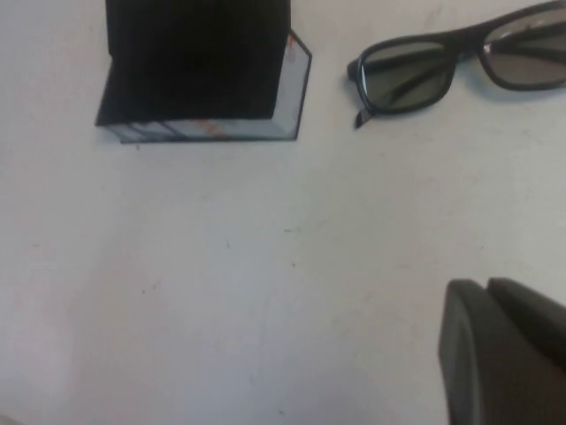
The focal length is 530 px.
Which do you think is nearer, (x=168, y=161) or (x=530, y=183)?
(x=530, y=183)

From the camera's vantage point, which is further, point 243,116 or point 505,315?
point 243,116

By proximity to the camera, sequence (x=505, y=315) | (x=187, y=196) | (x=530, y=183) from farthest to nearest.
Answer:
(x=187, y=196), (x=530, y=183), (x=505, y=315)

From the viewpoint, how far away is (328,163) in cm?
36.3

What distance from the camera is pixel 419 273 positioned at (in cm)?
31.3

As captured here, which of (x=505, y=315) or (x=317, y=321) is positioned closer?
(x=505, y=315)

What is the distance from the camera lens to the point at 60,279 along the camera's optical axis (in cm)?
45.0

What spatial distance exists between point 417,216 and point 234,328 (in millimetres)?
141

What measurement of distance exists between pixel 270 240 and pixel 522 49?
0.195 meters

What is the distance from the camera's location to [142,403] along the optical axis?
14.77 inches

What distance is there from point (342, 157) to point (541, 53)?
131 mm

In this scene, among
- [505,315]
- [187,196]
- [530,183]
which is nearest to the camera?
[505,315]

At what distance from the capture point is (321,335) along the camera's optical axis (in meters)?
0.329

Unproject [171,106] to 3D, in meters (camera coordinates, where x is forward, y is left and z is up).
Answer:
(0.393, 0.077, 0.082)

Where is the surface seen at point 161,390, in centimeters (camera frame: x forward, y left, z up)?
(37.1, 7.9, -12.0)

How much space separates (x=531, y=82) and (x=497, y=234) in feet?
0.299

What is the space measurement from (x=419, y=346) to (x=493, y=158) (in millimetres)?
119

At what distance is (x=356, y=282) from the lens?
328mm

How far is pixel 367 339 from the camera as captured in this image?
0.315 meters

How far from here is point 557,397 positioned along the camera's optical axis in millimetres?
76

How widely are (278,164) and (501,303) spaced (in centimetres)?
28.7

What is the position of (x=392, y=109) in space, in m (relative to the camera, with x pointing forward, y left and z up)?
(0.345, -0.075, 0.071)

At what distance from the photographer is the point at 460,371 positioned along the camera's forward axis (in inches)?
3.36
